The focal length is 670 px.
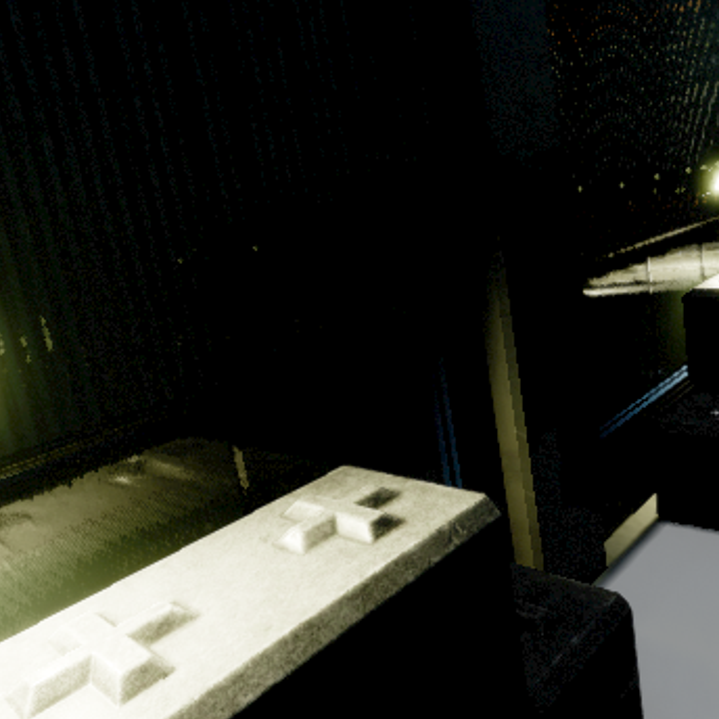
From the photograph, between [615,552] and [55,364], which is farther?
[615,552]

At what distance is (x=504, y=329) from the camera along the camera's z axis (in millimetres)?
4479

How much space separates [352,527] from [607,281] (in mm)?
4422

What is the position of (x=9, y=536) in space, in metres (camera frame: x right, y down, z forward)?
(-1.38, 0.70, 2.69)

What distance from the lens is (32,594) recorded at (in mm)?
2753

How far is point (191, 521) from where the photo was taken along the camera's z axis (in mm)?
3238

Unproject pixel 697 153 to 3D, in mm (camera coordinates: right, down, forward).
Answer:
(3704, -2254, 7222)

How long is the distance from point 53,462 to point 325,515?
111cm

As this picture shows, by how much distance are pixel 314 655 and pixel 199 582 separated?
24.4 inches

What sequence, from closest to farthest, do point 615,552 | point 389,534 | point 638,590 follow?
point 389,534, point 638,590, point 615,552

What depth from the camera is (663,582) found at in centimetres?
521

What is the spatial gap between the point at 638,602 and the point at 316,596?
3.72 meters

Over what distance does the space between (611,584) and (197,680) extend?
427 cm

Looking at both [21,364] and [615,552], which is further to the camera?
[615,552]

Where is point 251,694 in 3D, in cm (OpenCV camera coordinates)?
(-30, 94, 190)

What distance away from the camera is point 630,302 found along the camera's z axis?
646 cm

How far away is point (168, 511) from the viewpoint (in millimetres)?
3153

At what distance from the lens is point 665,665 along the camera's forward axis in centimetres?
433

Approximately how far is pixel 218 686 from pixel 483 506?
4.10 ft

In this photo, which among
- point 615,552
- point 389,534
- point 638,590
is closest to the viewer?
point 389,534

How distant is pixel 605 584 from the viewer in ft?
17.4

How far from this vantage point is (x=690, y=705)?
3.98m
